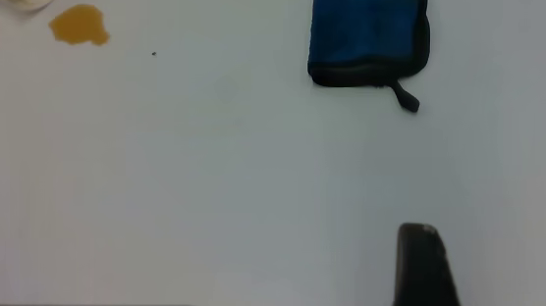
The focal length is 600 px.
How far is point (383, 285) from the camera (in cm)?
46.5
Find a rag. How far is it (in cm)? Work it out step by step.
Location: (369, 34)
Opposite edges: (309, 41), (429, 51)
Span in the image = sqrt((429 - 309)^2 + (51 - 41)^2) = 120 px
Real span ≈ 11.4 cm
Depth = focal length * real span / span in the image = 600 * 11.4 / 120 = 57.0 cm
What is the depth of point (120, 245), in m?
0.49
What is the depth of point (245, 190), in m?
0.51
